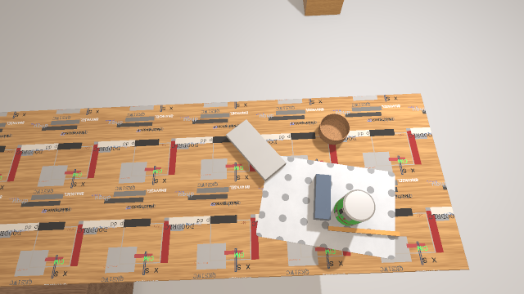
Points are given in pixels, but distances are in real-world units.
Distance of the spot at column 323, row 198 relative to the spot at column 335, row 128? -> 222 millimetres
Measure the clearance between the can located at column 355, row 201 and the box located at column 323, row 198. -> 13 millimetres
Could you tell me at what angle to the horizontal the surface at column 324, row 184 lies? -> 0 degrees
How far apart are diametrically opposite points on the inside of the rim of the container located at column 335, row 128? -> 82 millimetres
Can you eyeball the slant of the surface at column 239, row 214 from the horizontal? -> 0 degrees
